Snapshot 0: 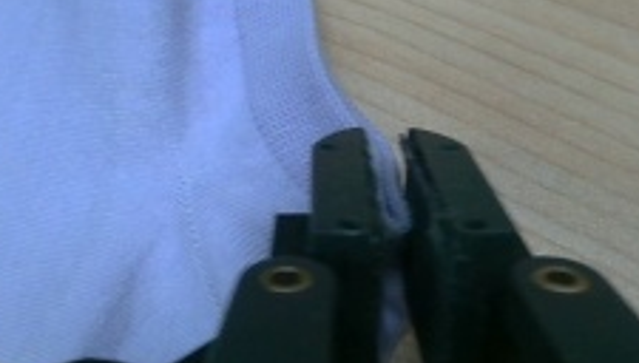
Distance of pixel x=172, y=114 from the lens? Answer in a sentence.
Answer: Pixel x=172, y=114 sits about 10.5 cm away.
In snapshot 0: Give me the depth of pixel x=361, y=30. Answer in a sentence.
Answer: The camera is 13.1 cm from pixel x=361, y=30.
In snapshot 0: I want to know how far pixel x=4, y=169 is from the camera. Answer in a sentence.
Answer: I'd estimate 10.5 cm.
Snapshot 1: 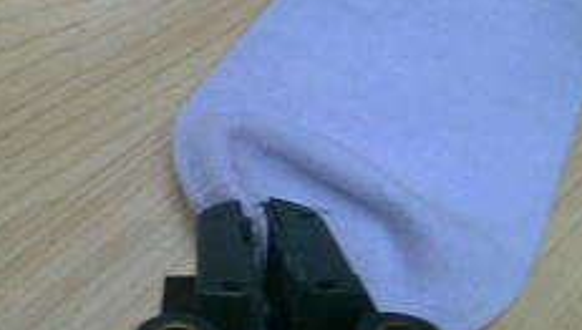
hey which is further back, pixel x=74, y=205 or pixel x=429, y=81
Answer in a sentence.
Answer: My answer is pixel x=429, y=81.
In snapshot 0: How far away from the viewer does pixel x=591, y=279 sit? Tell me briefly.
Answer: About 6.8 cm.
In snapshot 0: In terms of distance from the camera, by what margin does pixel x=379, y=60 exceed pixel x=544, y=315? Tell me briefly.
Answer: Estimated 6.5 cm.
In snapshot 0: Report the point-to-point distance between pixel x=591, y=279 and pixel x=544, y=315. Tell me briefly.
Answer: Close to 1.0 cm.
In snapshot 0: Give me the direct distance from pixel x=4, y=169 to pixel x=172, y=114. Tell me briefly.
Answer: Roughly 3.0 cm in a straight line.
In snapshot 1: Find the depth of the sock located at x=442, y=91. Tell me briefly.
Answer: Somewhere near 13.3 cm.
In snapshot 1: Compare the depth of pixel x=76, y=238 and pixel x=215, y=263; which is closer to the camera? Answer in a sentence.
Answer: Pretty sure it's pixel x=215, y=263.
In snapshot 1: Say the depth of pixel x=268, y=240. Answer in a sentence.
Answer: Its depth is about 9.3 cm.
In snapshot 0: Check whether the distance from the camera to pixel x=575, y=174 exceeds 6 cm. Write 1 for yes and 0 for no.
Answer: 1
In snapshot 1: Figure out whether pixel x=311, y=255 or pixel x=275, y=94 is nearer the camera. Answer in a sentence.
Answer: Pixel x=311, y=255 is the nearer one.
